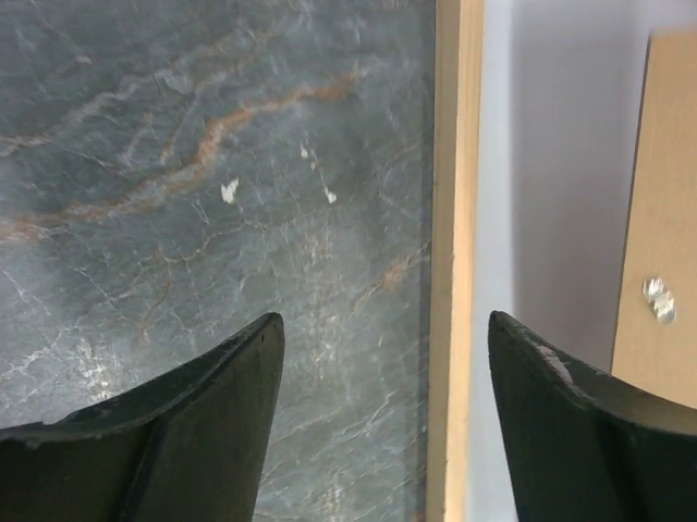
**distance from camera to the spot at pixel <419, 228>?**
25.6 cm.

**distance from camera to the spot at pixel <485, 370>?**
29.6 cm.

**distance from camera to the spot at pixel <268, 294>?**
22.8 cm.

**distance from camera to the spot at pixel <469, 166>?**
24.0 cm.

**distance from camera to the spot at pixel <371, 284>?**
25.1 cm.

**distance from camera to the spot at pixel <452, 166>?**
23.8 cm.

